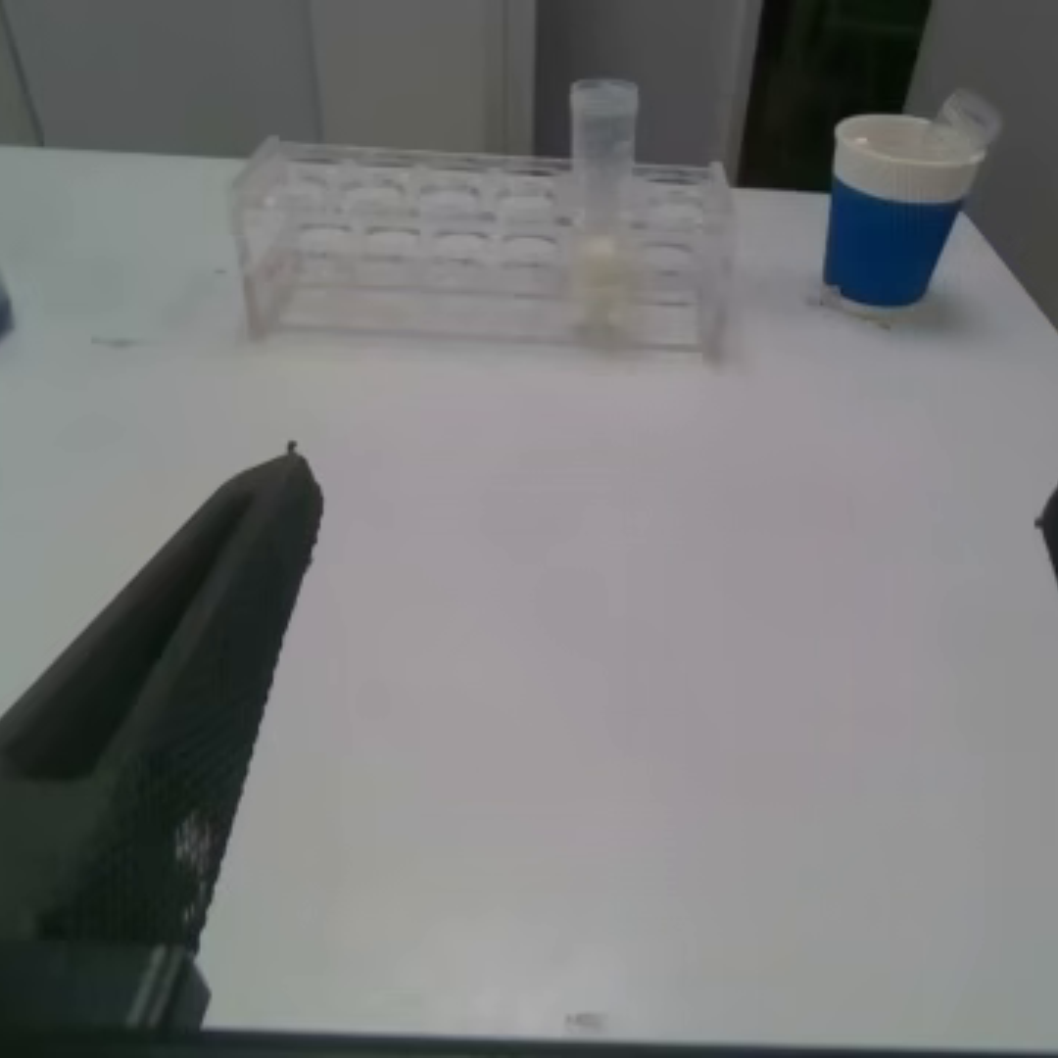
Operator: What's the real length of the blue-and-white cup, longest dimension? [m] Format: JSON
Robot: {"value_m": 0.100}
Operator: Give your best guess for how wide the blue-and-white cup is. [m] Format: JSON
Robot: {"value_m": 0.064}
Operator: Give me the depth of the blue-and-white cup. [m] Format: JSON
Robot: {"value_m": 0.476}
